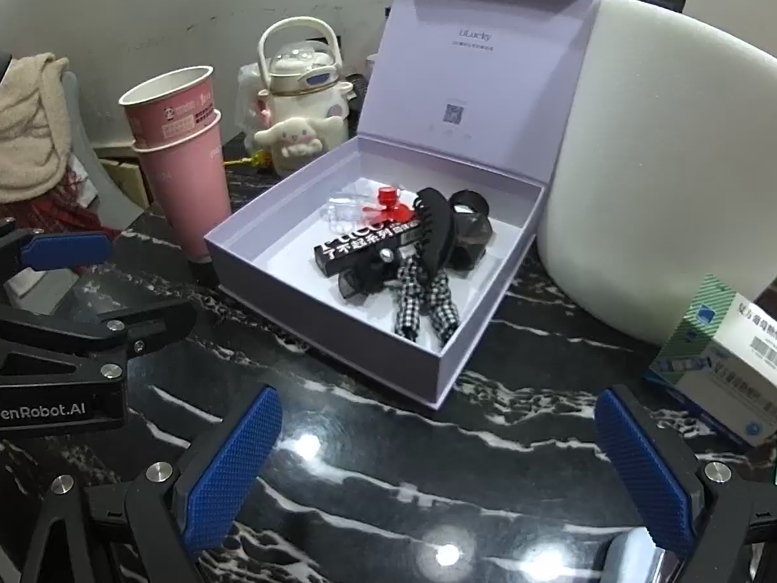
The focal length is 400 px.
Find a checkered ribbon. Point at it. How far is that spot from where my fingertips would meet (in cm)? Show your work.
Where the fingertips would meet: pixel (442, 381), depth ≈ 12.9 cm
Checkered ribbon: pixel (416, 295), depth ≈ 30.3 cm
Ahead = object depth - fingertip depth = 30.3 - 12.9 = 17.4 cm
Right of the fingertips ≈ -1.9 cm
Down from the fingertips ≈ -1.9 cm
Total distance = sqrt(ahead^2 + right^2 + down^2) = sqrt(17.4^2 + (-1.9)^2 + (-1.9)^2) = 17.6 cm
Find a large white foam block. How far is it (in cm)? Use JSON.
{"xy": [703, 158], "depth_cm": 20.3}
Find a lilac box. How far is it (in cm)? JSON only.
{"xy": [487, 30], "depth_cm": 35.0}
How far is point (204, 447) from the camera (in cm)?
7.5
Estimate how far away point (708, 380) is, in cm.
23.1
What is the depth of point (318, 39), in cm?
53.9
